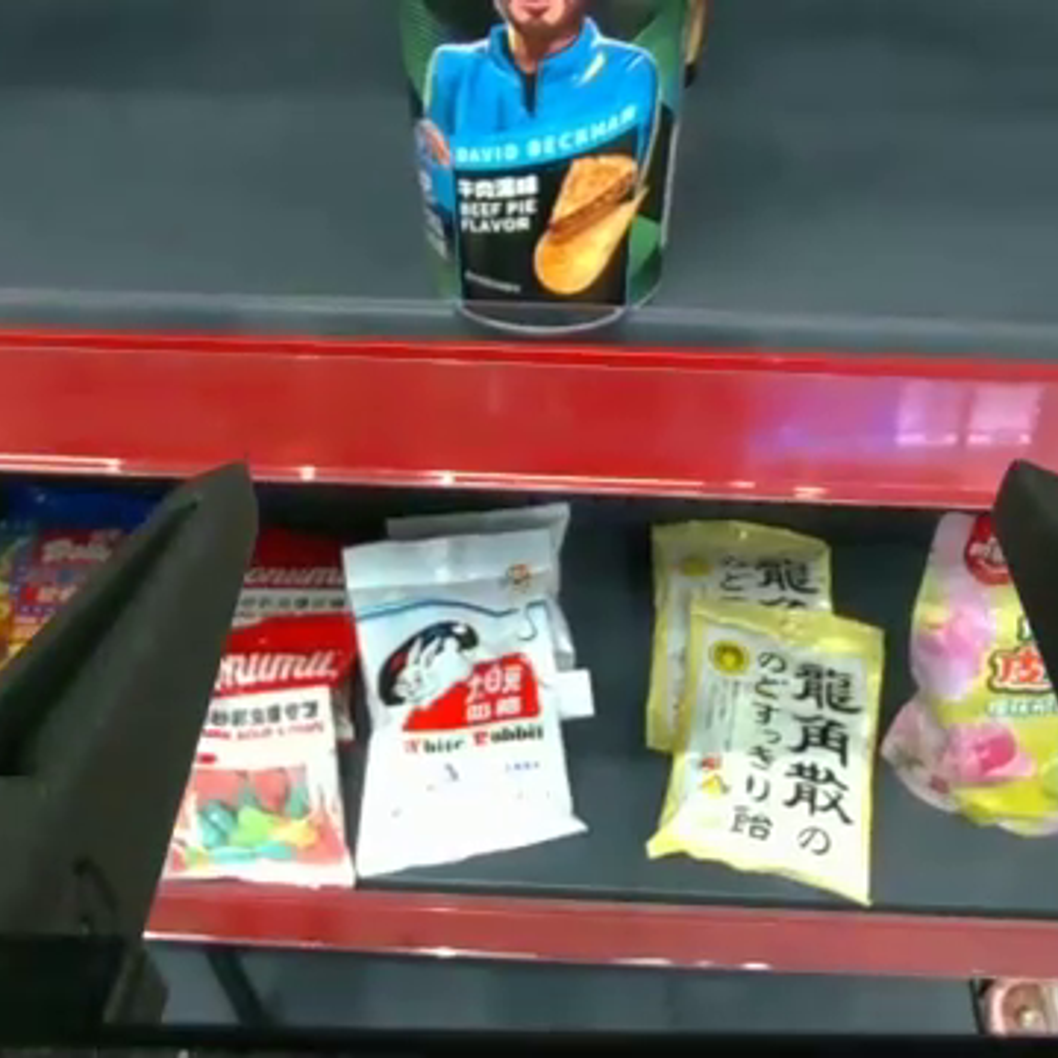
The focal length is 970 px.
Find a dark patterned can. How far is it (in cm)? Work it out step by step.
Pixel: (539, 148)
Endpoints: (418, 167), (674, 167)
Size in the image = 674 - 418 = 256 px
True size ~ 6.1 cm
Depth = focal length * true size / size in the image = 970 * 6.1 / 256 = 23.1 cm
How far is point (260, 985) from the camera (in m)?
0.917
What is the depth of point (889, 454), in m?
0.264
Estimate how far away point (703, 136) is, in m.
0.330
